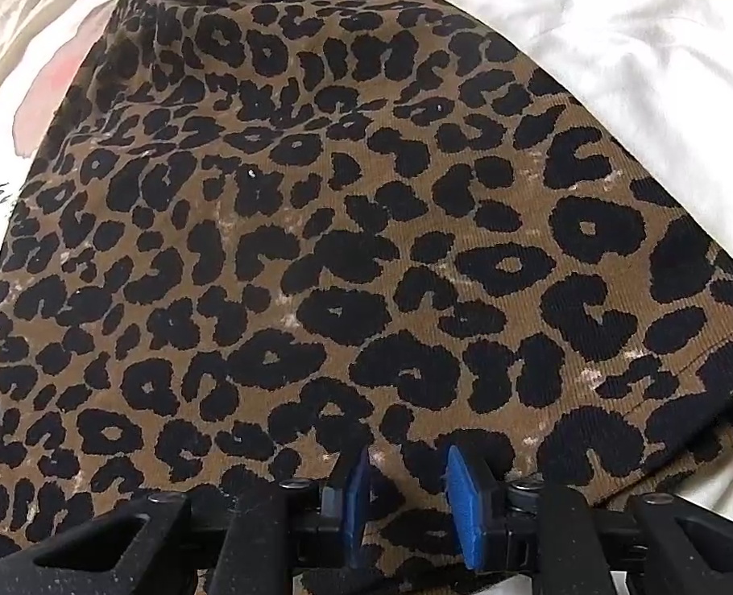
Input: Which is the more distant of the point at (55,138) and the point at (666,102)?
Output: The point at (55,138).
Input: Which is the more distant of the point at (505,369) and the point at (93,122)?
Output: The point at (93,122).
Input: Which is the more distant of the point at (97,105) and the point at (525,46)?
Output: The point at (97,105).
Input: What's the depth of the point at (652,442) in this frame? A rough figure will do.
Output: Roughly 0.15 metres.
